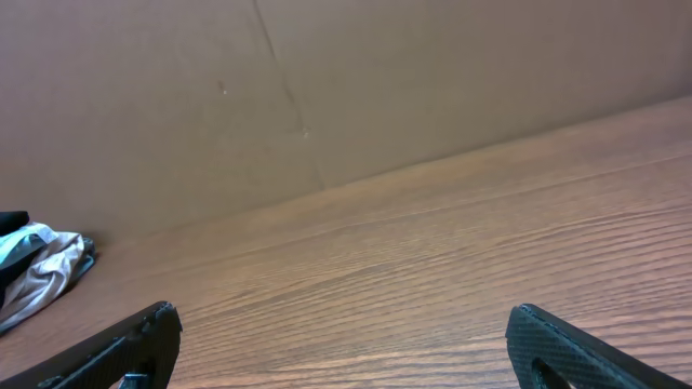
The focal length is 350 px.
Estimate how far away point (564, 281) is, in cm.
30.7
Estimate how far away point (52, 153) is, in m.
0.640
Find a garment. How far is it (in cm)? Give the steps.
Location: (39, 285)
Opposite edges: (26, 271), (56, 298)
Size in the image = sqrt((56 - 26)**2 + (298 - 271)**2) = 40 px
True size ~ 6.3 cm
Distance from the camera = focal length * true size / size in the image = 350 * 6.3 / 40 = 55.1 cm
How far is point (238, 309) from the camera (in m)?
0.416
